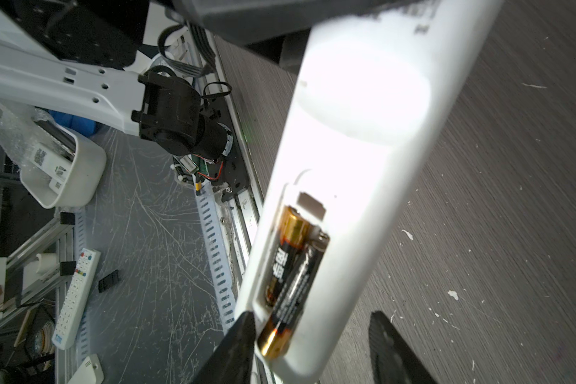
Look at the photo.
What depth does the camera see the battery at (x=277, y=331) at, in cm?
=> Approximately 8.6 cm
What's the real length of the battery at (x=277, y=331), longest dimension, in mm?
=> Approximately 47 mm
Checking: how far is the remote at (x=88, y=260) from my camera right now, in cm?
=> Approximately 51.0 cm
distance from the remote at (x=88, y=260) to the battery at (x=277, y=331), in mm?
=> Approximately 640 mm
